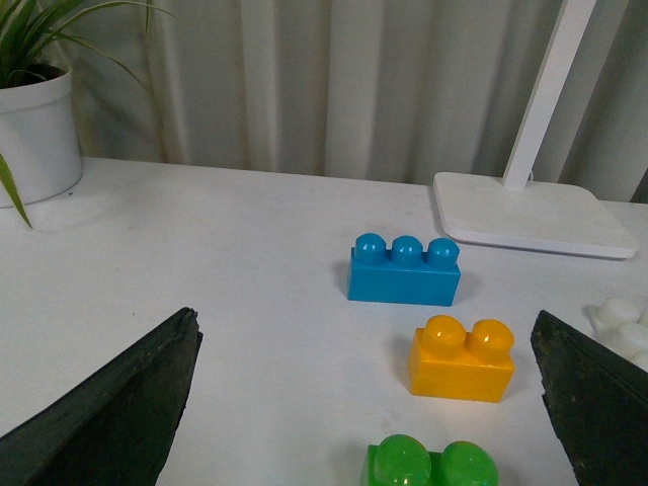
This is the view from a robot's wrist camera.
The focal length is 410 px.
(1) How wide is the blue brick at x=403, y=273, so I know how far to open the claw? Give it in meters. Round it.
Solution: 0.06 m
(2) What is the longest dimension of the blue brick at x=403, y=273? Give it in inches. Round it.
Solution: 4 in
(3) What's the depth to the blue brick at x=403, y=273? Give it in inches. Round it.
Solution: 14 in
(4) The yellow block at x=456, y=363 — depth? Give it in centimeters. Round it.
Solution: 27 cm
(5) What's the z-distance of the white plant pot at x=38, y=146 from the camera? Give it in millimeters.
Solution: 462 mm
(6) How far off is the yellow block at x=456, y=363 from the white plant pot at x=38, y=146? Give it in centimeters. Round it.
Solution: 50 cm
